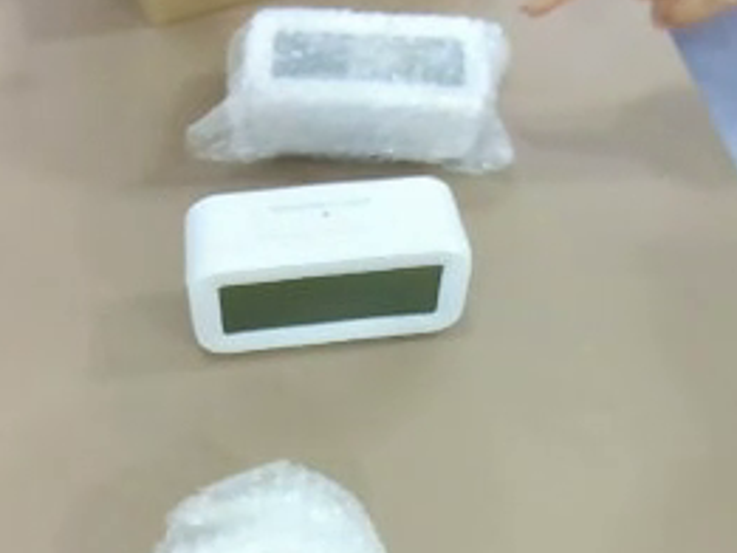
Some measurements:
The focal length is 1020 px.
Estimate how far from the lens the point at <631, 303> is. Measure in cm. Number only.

55.7

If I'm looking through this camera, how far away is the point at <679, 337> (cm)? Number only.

54.6

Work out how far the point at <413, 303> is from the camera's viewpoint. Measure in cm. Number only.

51.1

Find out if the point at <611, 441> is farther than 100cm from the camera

No

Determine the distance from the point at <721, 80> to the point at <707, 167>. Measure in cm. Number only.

151.7

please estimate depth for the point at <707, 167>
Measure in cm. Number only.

62.3

